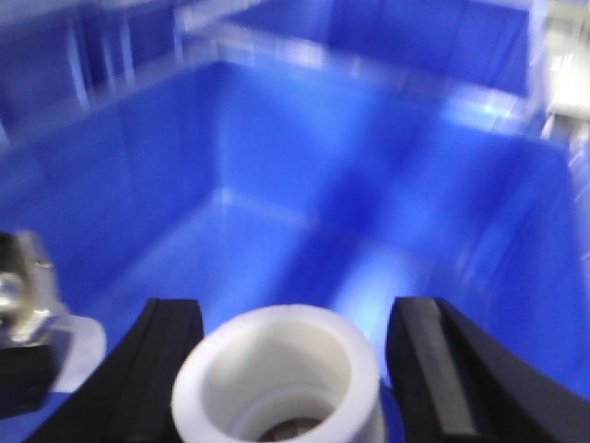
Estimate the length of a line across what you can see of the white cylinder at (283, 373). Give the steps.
True size ≈ 3.8 cm
Edges: (178, 373), (378, 373)
Apparent size = 378 − 178 = 200 px
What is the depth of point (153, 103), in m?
0.355
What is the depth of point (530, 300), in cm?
30.9
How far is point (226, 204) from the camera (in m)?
0.485
